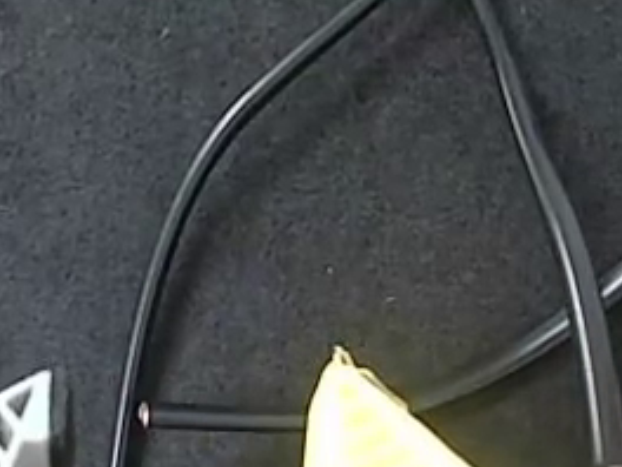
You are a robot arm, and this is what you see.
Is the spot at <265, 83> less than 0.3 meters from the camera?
Yes
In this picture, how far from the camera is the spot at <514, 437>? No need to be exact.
Approx. 0.18 meters
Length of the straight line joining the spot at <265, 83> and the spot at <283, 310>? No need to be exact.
Approx. 0.04 meters
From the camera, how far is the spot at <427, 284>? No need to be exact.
Approx. 0.18 meters
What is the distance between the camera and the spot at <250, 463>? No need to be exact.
Approx. 0.18 meters
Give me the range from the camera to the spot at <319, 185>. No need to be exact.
Approx. 0.19 meters
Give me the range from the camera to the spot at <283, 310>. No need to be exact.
Approx. 0.18 meters
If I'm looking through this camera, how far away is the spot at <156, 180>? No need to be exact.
Approx. 0.19 meters
